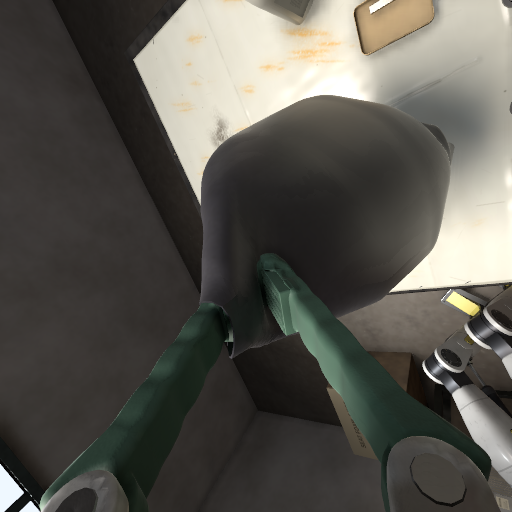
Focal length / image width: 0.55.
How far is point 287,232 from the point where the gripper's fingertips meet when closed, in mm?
39

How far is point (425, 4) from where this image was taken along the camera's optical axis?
452 millimetres

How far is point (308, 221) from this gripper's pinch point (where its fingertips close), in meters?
0.06

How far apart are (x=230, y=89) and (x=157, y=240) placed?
5.212 feet

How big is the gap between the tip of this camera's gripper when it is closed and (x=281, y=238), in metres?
0.03

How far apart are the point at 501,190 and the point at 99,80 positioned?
7.369ft

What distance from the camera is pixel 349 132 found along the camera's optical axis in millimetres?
278

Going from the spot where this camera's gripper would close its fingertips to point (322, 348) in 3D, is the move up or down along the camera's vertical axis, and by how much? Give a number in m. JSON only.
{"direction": "down", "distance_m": 0.020}

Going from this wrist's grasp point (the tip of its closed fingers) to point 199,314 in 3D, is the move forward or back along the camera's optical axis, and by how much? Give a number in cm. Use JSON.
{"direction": "back", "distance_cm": 4.5}

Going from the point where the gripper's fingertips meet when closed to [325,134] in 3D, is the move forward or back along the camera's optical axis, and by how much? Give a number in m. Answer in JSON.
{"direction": "forward", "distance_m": 0.084}

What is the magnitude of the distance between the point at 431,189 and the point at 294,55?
42.5 centimetres

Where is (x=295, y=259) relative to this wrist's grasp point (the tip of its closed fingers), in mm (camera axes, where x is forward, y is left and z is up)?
(16, -25, 11)

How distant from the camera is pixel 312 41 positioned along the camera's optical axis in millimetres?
549

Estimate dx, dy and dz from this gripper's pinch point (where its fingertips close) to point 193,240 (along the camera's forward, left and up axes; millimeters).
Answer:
(1904, 450, 125)

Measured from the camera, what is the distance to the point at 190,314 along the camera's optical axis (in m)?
2.21

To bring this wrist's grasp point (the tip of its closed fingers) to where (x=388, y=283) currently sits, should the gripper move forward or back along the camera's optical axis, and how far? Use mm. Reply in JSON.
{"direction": "forward", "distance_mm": 93}

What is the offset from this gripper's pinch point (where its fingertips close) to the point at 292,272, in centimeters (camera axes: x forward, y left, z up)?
(-2.3, -1.8, 0.5)

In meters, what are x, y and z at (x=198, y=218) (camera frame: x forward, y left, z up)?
(1.963, 0.389, 0.254)

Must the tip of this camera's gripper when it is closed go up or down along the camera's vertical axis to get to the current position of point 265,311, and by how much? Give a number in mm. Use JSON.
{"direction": "down", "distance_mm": 19}

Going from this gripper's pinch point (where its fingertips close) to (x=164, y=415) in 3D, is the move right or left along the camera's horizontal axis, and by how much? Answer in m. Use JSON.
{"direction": "left", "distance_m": 0.030}
